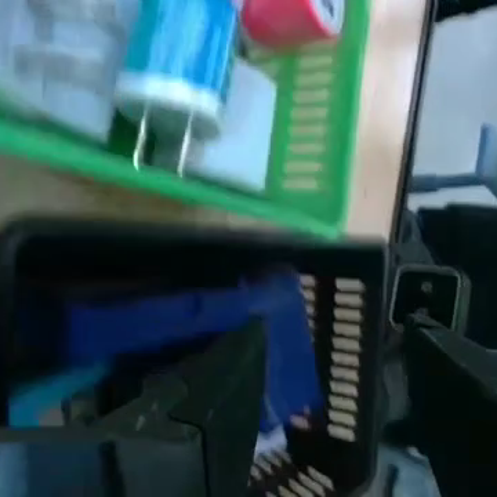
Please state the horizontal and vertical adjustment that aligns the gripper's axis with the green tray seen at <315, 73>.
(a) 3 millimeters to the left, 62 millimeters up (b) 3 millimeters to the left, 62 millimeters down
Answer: (a)
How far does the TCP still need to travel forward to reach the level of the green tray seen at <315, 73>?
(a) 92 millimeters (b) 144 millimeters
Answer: (a)
